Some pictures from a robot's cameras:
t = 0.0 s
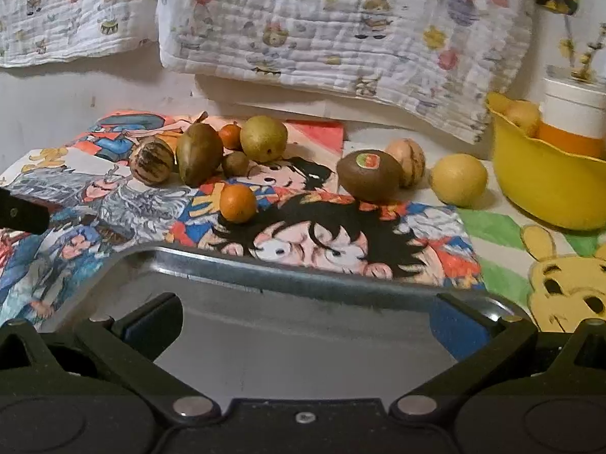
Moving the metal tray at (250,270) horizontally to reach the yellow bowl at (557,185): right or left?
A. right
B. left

A. right

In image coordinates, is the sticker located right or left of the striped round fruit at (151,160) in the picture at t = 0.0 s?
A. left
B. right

B. right

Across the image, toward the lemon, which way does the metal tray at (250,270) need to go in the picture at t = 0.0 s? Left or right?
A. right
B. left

A. right

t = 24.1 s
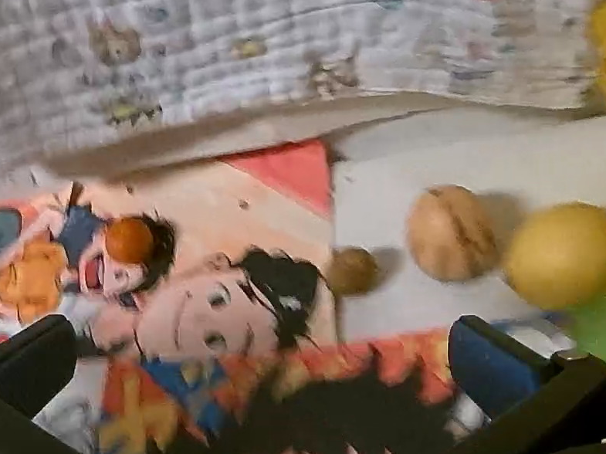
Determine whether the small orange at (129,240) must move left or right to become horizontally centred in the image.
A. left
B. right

B. right

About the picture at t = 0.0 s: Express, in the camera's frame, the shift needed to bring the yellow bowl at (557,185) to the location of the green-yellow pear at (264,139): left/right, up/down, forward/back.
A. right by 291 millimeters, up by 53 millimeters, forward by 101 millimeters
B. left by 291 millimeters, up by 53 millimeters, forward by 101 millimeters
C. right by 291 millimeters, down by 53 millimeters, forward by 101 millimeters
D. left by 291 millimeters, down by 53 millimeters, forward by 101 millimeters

B. left by 291 millimeters, up by 53 millimeters, forward by 101 millimeters

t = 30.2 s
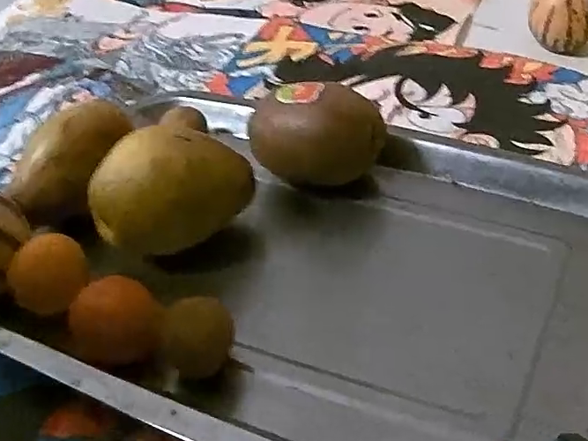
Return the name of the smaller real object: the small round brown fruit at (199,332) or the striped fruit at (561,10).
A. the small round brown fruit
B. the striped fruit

A. the small round brown fruit

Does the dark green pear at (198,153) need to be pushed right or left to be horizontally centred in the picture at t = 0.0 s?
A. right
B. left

A. right

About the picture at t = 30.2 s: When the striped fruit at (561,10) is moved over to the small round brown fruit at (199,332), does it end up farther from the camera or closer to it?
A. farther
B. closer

B. closer

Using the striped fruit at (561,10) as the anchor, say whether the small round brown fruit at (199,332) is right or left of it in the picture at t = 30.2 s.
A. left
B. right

A. left

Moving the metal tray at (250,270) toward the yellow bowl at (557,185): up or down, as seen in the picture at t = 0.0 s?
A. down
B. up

B. up

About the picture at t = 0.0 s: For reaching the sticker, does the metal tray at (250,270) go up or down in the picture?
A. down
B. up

B. up

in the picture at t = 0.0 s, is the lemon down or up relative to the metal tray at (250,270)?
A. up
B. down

A. up

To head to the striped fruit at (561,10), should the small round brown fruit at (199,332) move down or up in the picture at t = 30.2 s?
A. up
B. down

A. up

